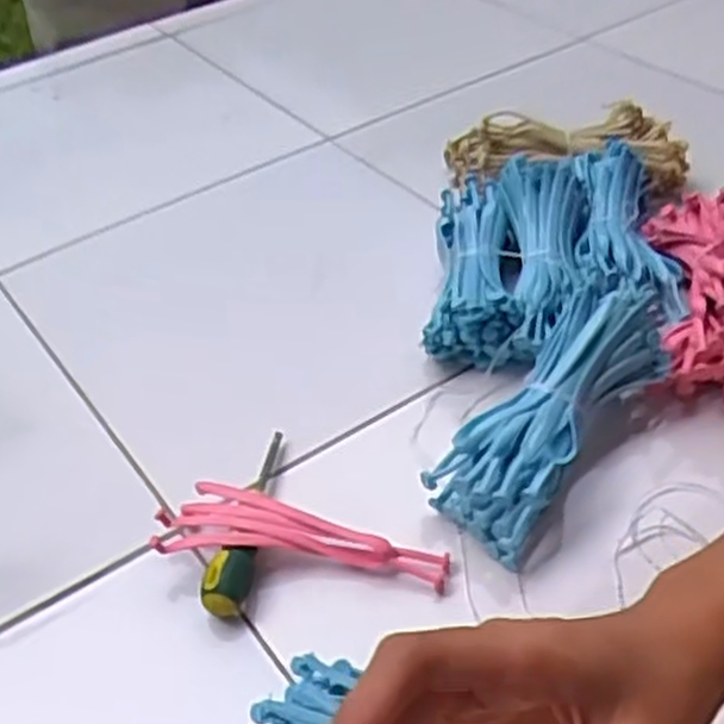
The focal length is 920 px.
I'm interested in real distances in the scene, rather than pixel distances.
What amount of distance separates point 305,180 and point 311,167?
15 millimetres

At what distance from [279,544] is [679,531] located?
261mm

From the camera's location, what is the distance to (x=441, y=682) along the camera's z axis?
233 mm

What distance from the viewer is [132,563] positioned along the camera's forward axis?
1.992 ft

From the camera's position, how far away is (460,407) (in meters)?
0.70

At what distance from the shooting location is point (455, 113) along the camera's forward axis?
3.566ft

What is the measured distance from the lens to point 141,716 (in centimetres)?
60.4

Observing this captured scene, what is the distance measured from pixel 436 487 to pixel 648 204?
0.41 m

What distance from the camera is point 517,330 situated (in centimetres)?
69.7

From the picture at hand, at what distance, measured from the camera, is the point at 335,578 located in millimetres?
590

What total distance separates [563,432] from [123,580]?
0.31 meters

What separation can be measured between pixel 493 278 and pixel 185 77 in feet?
1.96

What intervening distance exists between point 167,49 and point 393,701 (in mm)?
1107

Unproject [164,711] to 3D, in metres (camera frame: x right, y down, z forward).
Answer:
(-0.134, 0.238, 0.609)

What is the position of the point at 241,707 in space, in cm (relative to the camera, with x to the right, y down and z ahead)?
(-8.4, 24.0, 62.2)

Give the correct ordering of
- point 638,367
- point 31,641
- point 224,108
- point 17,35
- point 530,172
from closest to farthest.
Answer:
point 31,641
point 638,367
point 530,172
point 224,108
point 17,35

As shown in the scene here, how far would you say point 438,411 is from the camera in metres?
0.69

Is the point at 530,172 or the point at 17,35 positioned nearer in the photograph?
the point at 530,172

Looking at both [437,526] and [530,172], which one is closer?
[437,526]

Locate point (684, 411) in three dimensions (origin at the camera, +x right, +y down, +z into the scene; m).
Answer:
(0.240, 0.037, 0.690)

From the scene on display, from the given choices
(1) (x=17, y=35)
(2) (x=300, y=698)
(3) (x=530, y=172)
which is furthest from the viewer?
(1) (x=17, y=35)

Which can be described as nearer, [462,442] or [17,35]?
[462,442]

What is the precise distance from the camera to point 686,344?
69.3 cm
